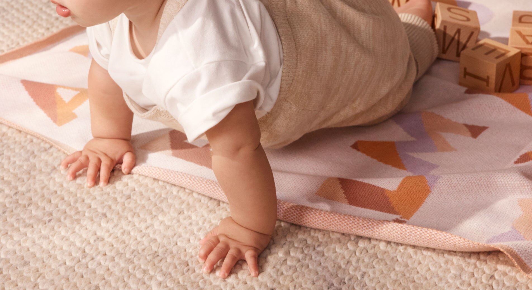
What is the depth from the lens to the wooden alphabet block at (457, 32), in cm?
165.0
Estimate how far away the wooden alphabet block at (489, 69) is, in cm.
157.5
